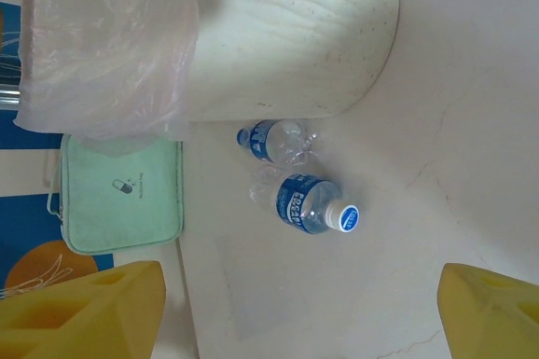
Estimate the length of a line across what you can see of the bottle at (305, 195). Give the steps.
Physical size ≈ 6.0 cm
Edge pixels: (295, 227), (313, 175)
Size in pixels = √((313 − 295)² + (227 − 175)²) = 55 px
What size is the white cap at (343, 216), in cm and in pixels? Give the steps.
Physical size ≈ 3.5 cm
Edge pixels: (325, 210), (357, 221)
Size in pixels = √((357 − 325)² + (221 − 210)²) = 34 px
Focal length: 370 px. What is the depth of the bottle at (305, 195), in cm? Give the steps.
Depth = focal length × physical size ÷ size in pixels = 370 × 6.0 ÷ 55 = 40.4 cm
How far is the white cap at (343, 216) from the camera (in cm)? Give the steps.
Depth = focal length × physical size ÷ size in pixels = 370 × 3.5 ÷ 34 = 38.1 cm
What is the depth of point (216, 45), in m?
0.254
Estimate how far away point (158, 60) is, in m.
0.217
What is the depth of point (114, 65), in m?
0.210
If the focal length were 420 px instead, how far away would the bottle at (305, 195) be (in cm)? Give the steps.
Depth = focal length × physical size ÷ size in pixels = 420 × 6.0 ÷ 55 = 45.8 cm
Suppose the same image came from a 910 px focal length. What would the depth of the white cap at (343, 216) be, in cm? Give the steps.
Depth = focal length × physical size ÷ size in pixels = 910 × 3.5 ÷ 34 = 93.7 cm
